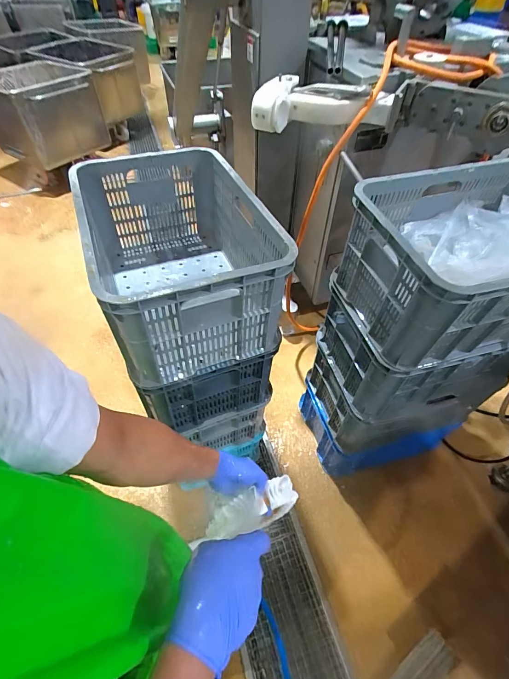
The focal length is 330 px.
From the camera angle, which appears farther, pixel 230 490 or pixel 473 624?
pixel 473 624

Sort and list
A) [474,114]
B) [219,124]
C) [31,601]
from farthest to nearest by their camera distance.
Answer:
1. [219,124]
2. [474,114]
3. [31,601]

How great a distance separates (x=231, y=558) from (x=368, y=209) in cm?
67.0

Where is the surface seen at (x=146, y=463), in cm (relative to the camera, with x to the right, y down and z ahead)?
(-13.2, 15.0, 40.5)

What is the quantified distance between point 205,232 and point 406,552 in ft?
4.233

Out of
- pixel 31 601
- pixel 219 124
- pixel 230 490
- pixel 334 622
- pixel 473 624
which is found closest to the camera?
pixel 31 601

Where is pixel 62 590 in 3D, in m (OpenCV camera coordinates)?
(-0.141, 0.184, 0.242)

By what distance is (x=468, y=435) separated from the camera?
149.3cm

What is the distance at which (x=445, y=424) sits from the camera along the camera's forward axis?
1.158 metres

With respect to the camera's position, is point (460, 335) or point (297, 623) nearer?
point (460, 335)

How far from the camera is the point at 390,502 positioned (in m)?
1.265

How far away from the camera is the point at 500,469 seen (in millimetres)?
1288

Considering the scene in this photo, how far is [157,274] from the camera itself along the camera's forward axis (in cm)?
95.6

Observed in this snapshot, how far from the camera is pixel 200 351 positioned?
0.689 metres

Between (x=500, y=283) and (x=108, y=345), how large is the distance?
175.0cm

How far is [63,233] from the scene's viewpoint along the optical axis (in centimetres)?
246.2

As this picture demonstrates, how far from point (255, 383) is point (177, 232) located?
1.743 ft

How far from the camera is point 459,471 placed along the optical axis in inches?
58.44

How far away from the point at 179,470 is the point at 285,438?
41.29 inches

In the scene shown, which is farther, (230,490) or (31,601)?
(230,490)

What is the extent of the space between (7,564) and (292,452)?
1304 millimetres

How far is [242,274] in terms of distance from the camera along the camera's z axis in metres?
0.563

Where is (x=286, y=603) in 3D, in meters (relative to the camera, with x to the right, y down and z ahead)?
(0.105, 0.879, 1.116)
